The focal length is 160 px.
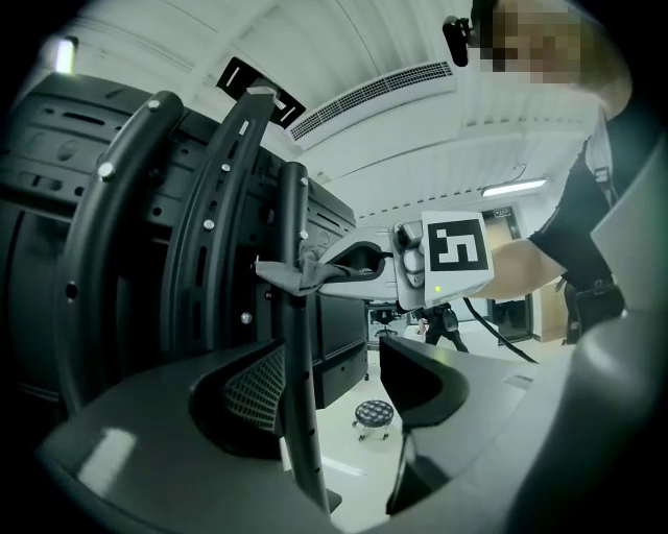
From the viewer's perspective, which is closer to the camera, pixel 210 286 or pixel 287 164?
pixel 210 286

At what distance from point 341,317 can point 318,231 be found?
0.287m

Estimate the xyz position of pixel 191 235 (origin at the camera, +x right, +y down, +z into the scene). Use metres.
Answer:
(-0.156, -0.032, 0.138)

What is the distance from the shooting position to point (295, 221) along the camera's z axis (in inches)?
8.32

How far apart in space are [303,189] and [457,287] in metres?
0.235

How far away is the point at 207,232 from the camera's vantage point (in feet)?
0.500

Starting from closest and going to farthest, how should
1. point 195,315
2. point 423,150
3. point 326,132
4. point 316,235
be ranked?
1. point 195,315
2. point 316,235
3. point 326,132
4. point 423,150

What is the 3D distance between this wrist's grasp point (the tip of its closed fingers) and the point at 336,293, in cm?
7.4

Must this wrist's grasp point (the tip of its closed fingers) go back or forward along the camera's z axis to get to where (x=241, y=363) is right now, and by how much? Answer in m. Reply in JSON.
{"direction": "back", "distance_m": 0.056}

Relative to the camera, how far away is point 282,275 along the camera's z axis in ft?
0.536

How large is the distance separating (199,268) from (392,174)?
259.3cm

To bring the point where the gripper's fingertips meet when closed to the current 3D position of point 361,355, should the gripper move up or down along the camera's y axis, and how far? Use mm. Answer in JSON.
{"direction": "down", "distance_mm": 255}

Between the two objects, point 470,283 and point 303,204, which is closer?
point 470,283

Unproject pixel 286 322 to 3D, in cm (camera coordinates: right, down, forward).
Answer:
(-5.7, 7.0, 17.9)

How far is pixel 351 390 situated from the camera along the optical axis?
1.766 meters

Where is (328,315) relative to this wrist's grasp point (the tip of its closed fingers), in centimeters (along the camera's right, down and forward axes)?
(-2.3, 8.8, 31.4)

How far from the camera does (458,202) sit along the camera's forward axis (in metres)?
2.527

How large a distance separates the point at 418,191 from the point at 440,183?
42.7 centimetres

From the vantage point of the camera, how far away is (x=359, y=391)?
1726mm

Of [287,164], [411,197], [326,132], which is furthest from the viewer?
[411,197]

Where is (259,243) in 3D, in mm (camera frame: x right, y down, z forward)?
(-105, -30, 211)

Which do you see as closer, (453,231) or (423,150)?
(453,231)

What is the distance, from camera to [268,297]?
263mm

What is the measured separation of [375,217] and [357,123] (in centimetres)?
242.6

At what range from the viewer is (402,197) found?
8.904 ft

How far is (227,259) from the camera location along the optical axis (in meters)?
0.168

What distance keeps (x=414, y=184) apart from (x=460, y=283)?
9.389 ft
